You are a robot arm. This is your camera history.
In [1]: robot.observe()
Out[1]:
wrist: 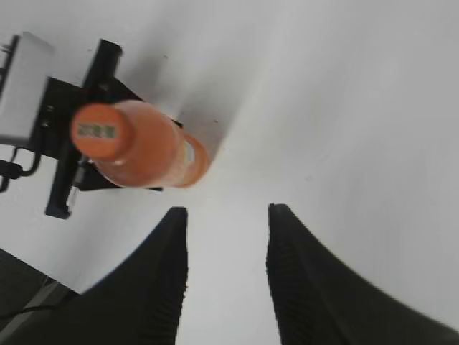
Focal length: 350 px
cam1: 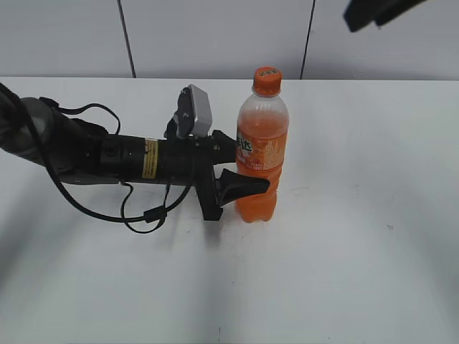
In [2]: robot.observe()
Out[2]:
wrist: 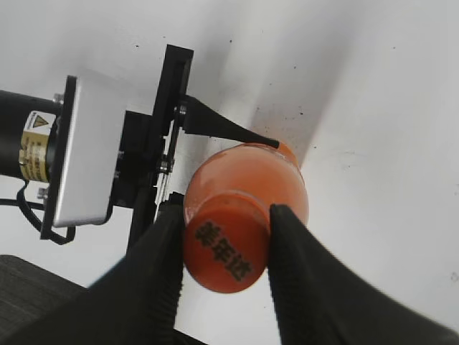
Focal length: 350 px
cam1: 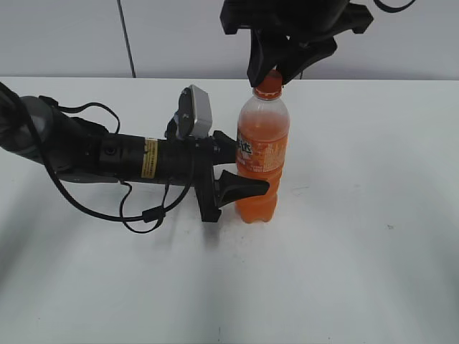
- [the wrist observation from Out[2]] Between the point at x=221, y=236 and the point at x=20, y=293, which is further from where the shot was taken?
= point at x=20, y=293
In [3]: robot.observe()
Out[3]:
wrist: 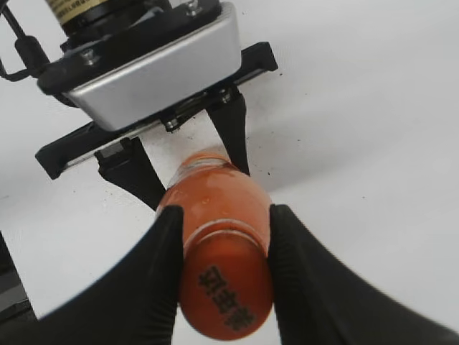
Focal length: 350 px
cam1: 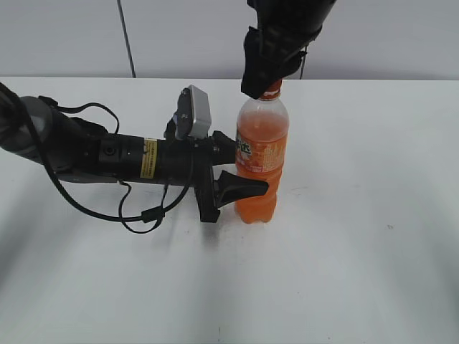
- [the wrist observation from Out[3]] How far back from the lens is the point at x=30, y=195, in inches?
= 12.9
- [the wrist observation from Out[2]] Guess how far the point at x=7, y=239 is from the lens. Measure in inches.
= 15.7
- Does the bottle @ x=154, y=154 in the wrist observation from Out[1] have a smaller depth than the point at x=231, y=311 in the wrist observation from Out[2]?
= yes
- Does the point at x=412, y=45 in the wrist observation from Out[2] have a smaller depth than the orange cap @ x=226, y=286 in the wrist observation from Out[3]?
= no
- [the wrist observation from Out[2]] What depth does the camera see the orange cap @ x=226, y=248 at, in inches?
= 4.4
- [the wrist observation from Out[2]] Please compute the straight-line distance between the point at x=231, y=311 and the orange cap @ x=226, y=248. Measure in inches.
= 11.1
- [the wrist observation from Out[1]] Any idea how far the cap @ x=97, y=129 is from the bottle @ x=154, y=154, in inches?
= 1.6
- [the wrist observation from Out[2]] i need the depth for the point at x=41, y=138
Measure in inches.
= 8.5
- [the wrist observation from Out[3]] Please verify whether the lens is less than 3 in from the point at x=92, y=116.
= no
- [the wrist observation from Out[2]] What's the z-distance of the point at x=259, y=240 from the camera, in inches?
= 4.4
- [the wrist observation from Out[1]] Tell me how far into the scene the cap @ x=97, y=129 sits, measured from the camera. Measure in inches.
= 7.2
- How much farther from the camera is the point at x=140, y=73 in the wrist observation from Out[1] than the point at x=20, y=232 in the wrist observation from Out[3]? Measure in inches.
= 4.1
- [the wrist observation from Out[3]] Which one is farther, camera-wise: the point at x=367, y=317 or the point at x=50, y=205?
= point at x=50, y=205
